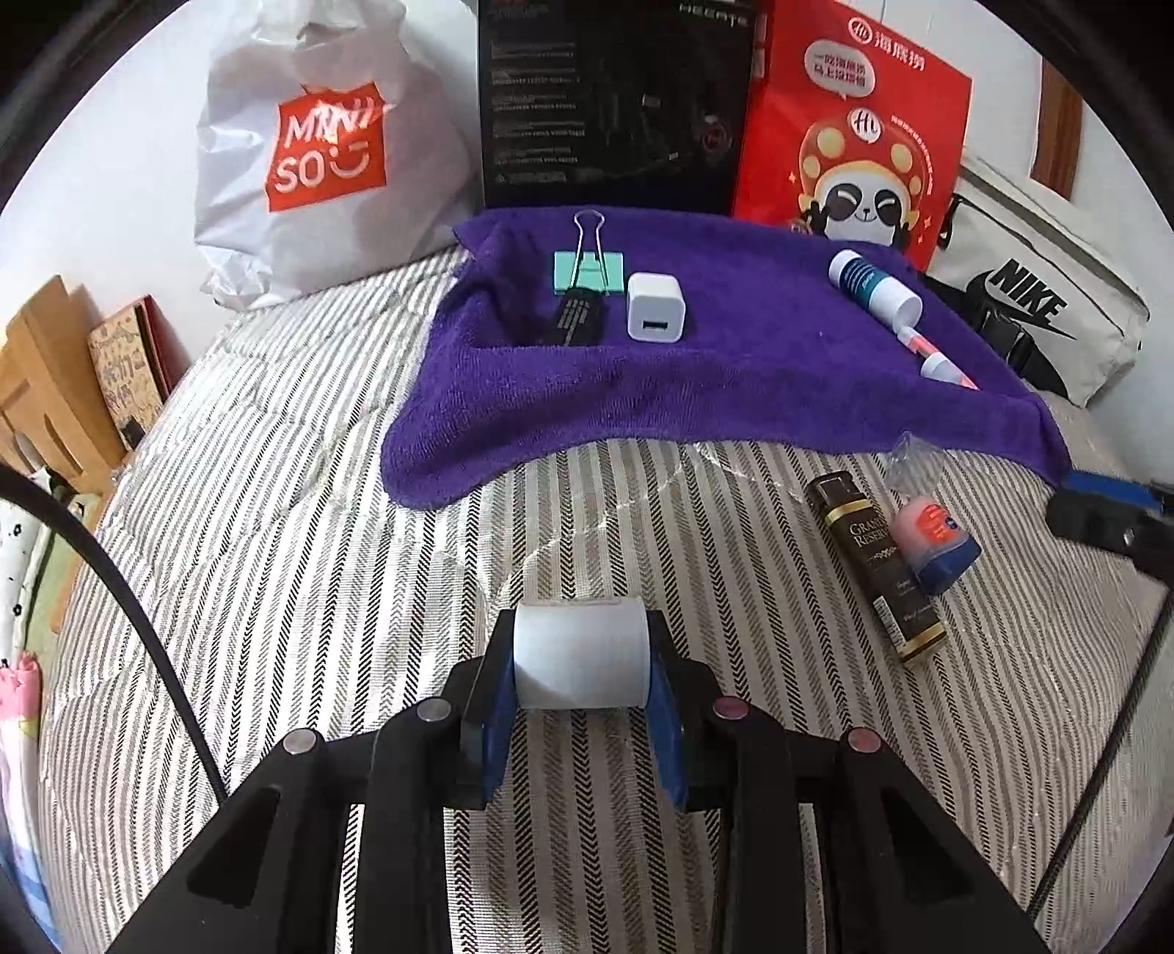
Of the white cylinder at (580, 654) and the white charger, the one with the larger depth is the white charger.
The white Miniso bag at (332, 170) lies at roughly 7.5in from the camera.
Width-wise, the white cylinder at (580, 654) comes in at 1.2in.
